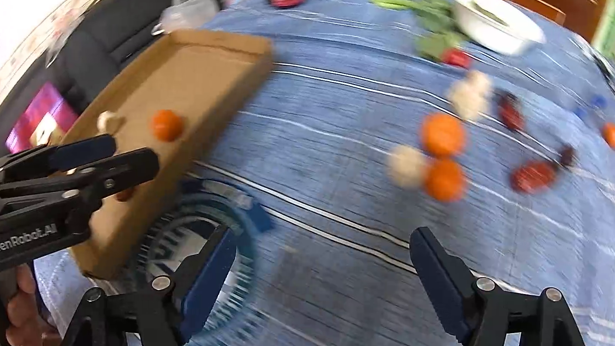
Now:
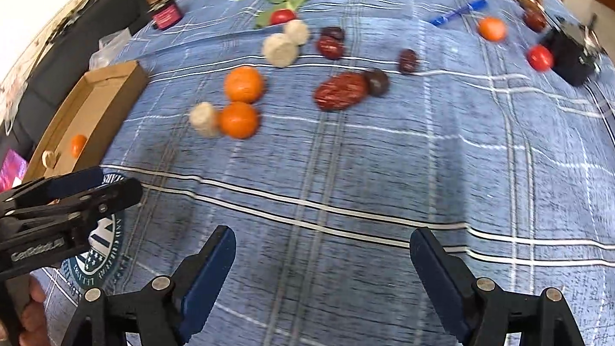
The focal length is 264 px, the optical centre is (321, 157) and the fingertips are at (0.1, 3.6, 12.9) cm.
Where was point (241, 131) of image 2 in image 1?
[450, 196]
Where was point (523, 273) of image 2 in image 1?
out of view
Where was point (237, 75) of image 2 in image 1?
[443, 123]
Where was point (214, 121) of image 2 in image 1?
[421, 174]
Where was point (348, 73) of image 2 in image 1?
[542, 162]
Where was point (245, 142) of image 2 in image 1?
[446, 206]
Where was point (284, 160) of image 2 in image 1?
[482, 236]
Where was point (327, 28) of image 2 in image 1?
[503, 91]
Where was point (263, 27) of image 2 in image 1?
[438, 62]
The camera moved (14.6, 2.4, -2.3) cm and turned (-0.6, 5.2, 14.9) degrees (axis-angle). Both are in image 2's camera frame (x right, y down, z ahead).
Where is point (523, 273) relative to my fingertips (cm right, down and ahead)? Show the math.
Same point in image 1: out of view, so can't triangulate
Depth ≈ 12.0 cm
Right of the camera ≈ 12.9 cm
Down from the camera ≈ 7.4 cm
Offset = (right, down, depth) - fingertips = (12.9, 7.4, 12.0) - (0.1, 3.6, 12.9) = (12.8, 3.8, -0.9) cm
Would closing now pinch that exact spot? no
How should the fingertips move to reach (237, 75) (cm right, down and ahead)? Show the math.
Same point in image 1: (443, 123)
Lens distortion: too large to triangulate
Depth ≈ 22.1 cm
Right of the camera ≈ -7.6 cm
Down from the camera ≈ -7.4 cm
Offset = (right, down, depth) - fingertips = (-7.6, -7.4, 22.1) - (0.1, 3.6, 12.9) = (-7.7, -11.0, 9.2) cm
Would closing now pinch that exact spot? no
